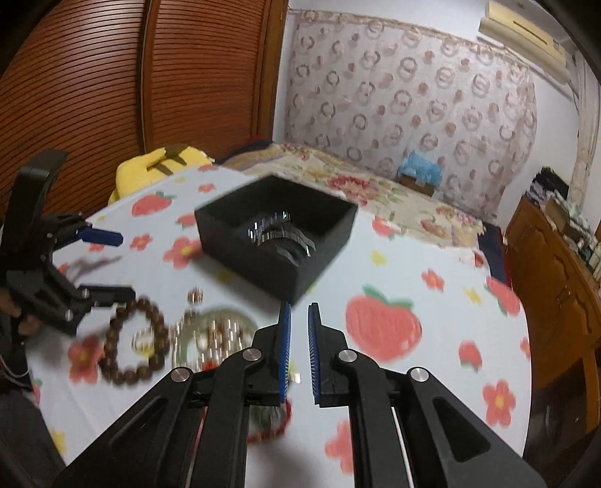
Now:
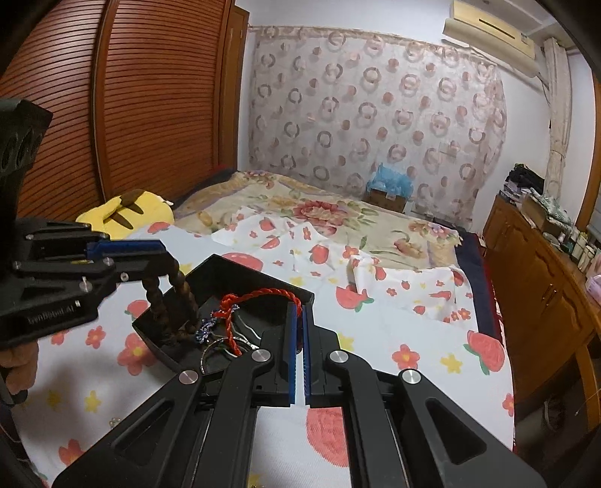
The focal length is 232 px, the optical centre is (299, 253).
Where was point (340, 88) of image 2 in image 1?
[377, 75]
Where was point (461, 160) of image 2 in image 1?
[490, 155]
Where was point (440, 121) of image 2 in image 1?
[472, 115]
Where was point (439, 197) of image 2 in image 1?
[467, 189]
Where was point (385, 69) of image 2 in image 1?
[421, 60]
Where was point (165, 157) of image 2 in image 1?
[206, 121]
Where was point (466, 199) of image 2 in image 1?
[492, 195]
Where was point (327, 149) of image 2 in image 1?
[362, 132]
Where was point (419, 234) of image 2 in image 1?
[445, 217]
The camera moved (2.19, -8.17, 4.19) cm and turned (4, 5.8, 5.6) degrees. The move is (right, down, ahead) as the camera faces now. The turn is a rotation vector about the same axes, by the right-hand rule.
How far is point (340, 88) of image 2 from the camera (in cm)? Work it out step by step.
Match in image 1: (377, 75)
Lens distortion: too large to triangulate
Estimated depth ≈ 154.7 cm
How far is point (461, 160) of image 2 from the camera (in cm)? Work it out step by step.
Match in image 1: (490, 155)
Lens distortion: too large to triangulate
Estimated depth ≈ 143.6 cm
